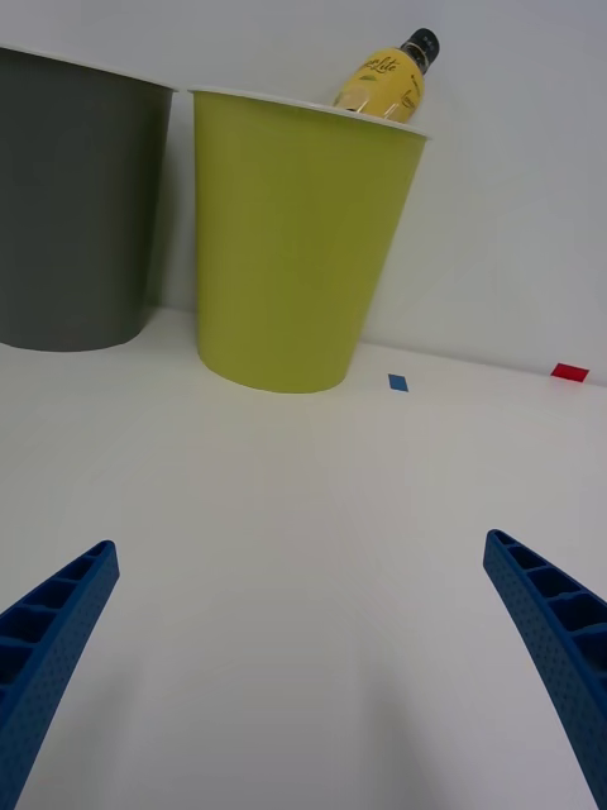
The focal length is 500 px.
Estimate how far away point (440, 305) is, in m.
0.592
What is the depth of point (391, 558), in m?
0.296
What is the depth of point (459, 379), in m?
0.567
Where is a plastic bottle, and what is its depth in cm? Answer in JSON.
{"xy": [386, 81], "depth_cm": 42.3}
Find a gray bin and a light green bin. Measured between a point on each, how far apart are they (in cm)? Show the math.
Gray bin: pixel (68, 201), depth ≈ 38.8 cm
Light green bin: pixel (297, 241), depth ≈ 38.5 cm
Gap across the image ≈ 18.4 cm
Depth gap = 38.8 - 38.5 = 0.3 cm
Straight-line distance = √(gap across the image² + depth gap²) = √(18.4² + 0.3²) = 18.4 cm
